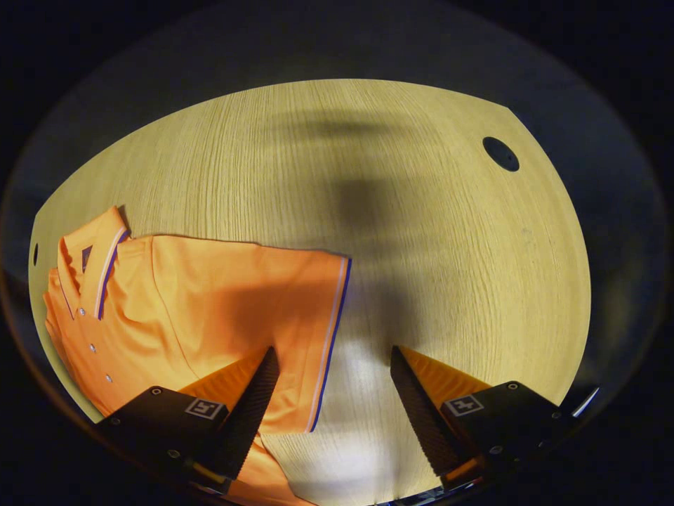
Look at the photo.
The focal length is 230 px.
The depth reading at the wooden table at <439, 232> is 148mm.
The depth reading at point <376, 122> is 167mm.
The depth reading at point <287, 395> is 124mm.
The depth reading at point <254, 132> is 161mm.
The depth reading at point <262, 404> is 91mm.
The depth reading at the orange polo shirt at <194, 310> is 131mm.
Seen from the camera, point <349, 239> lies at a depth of 147mm.
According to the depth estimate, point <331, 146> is 160mm from the camera.
